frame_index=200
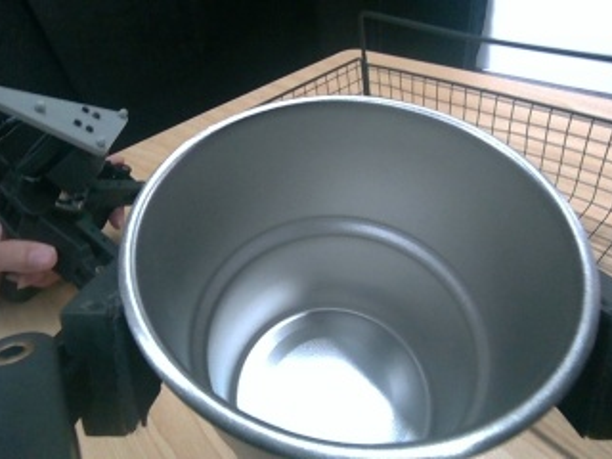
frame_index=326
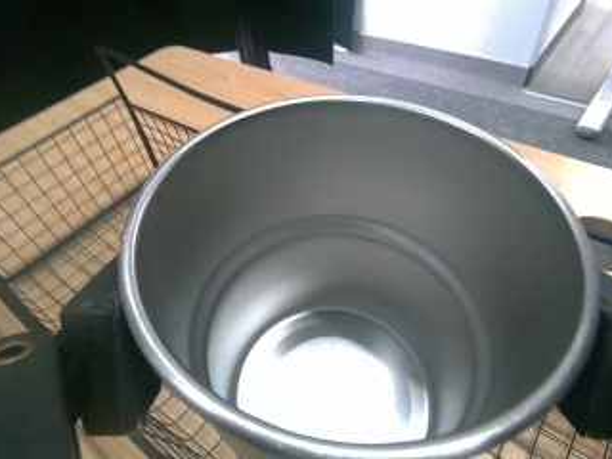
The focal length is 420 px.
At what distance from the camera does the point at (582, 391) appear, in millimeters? 71
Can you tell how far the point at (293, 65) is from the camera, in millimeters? 2008
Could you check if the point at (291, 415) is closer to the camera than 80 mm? nope
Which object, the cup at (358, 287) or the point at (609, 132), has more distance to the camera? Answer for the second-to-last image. point at (609, 132)
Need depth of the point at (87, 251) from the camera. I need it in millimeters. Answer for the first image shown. 254
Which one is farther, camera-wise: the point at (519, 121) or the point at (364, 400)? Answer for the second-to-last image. point at (519, 121)
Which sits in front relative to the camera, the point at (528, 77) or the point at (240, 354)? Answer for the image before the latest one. point at (240, 354)
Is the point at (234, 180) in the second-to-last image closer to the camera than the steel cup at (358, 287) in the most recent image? yep
